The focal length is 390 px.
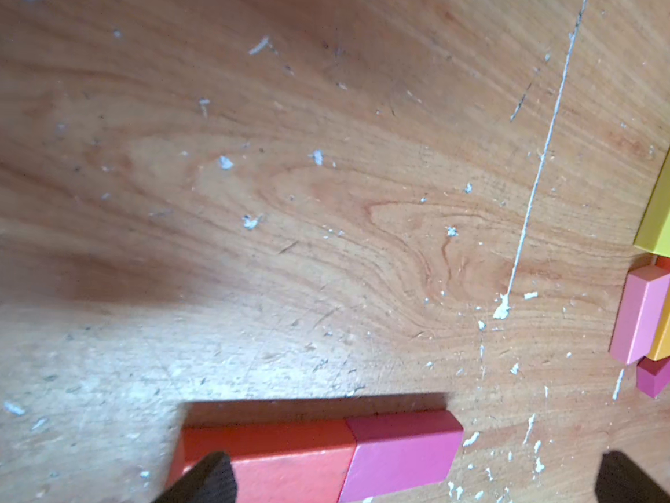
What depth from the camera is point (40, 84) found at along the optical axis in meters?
0.101

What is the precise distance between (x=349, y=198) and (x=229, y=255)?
0.042 meters

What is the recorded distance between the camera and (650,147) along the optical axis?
0.193 meters

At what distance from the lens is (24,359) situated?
118 millimetres

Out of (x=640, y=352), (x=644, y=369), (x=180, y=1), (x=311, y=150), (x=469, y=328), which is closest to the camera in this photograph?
(x=180, y=1)

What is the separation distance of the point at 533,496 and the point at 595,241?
0.602ft

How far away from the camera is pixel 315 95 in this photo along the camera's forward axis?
0.121 metres

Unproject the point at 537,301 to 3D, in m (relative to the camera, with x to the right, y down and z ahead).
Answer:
(0.110, 0.025, 0.194)

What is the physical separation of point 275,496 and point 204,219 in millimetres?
95

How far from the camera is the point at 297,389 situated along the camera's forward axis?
0.502 ft

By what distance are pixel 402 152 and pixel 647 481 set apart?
110mm

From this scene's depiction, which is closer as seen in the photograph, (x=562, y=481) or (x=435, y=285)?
(x=435, y=285)

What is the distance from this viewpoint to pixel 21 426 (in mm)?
123

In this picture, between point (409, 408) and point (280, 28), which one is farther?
point (409, 408)

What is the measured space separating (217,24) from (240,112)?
2.0 centimetres

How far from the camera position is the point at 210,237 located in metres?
0.124

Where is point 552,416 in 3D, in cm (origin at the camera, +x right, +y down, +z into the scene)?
(14.6, 10.4, 23.8)

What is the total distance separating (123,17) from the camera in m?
0.101

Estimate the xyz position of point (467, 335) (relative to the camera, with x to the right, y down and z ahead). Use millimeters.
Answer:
(65, 38, 181)

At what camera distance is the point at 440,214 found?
15.2cm

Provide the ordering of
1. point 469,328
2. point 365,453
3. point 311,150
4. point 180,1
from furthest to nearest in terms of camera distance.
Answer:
point 469,328 > point 365,453 > point 311,150 > point 180,1

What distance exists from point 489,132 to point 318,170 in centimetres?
7.2

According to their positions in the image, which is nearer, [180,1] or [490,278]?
[180,1]
